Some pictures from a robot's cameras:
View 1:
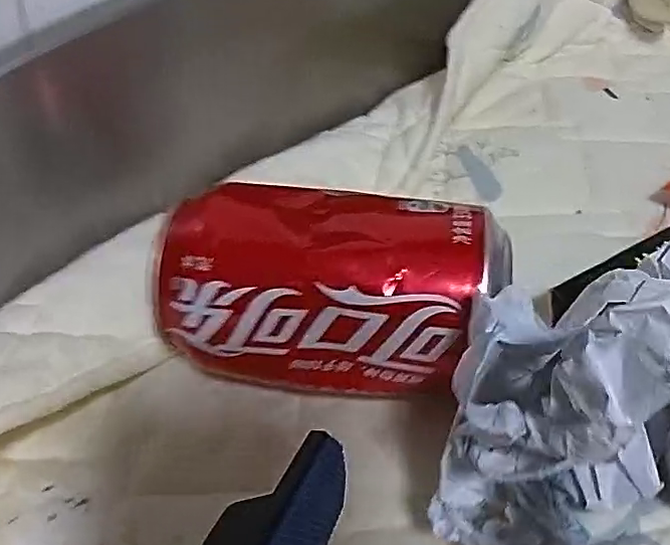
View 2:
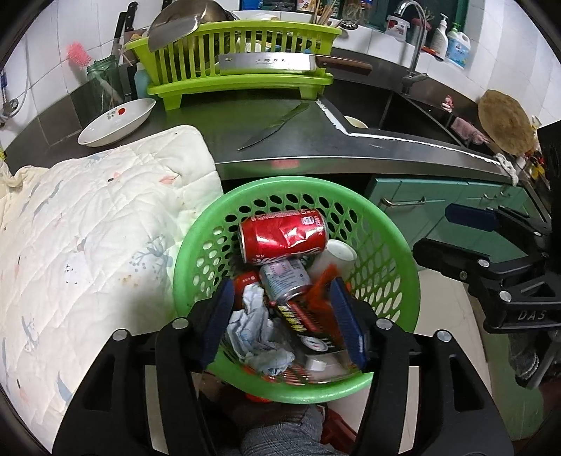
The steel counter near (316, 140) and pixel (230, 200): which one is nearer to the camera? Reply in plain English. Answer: When the steel counter near (316, 140) and pixel (230, 200) are compared by distance to the camera, the closer is pixel (230, 200).
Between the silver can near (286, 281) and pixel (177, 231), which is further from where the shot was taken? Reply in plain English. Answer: Between pixel (177, 231) and the silver can near (286, 281), the more distant from the lens is the silver can near (286, 281).
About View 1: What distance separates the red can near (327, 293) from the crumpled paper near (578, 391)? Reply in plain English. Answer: The actual distance between the red can near (327, 293) and the crumpled paper near (578, 391) is close to 7.9cm.
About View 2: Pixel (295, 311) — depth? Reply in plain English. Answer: The scene depth at pixel (295, 311) is 24.3cm.
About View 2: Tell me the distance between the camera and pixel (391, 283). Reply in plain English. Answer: The depth of pixel (391, 283) is 24.9cm.
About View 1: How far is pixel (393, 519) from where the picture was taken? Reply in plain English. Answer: Looking through the camera, pixel (393, 519) is about 18.2cm away.
